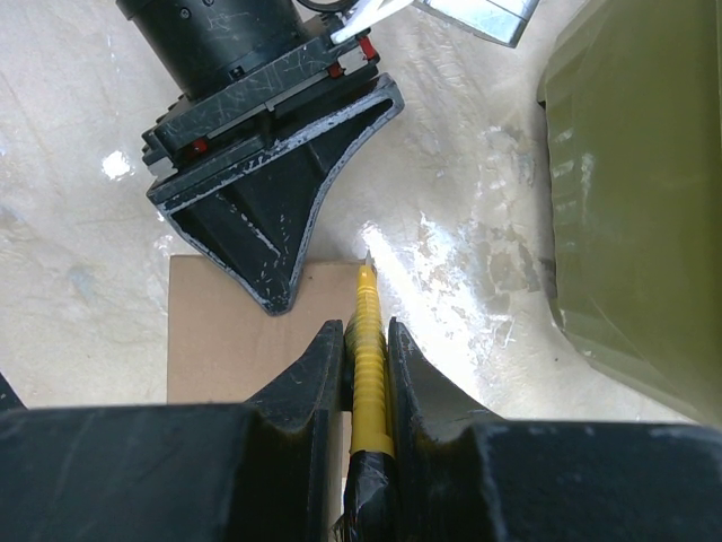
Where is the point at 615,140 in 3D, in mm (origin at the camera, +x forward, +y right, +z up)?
(197, 110, 61)

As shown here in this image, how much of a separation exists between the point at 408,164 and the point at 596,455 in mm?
266

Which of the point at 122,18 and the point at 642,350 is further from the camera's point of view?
the point at 122,18

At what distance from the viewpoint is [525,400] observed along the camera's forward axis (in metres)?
0.30

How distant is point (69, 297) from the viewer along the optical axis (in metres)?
0.27

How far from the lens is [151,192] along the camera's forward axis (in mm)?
159

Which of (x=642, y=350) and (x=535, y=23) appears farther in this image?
(x=535, y=23)

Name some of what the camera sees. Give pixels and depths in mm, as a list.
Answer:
- yellow utility knife (369,339): 129 mm
- box (226,333): 216 mm

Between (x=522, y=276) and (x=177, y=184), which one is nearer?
(x=177, y=184)

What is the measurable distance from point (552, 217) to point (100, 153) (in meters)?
0.29

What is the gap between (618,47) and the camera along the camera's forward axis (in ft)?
0.62

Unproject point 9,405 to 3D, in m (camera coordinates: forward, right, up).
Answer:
(0.267, -0.219, -0.078)

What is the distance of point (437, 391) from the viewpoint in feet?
0.30

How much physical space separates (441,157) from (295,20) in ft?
0.47

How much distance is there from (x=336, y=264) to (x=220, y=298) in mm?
59

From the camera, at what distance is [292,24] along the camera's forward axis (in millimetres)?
164

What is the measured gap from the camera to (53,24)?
25.8cm

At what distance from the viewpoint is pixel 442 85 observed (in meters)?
0.28
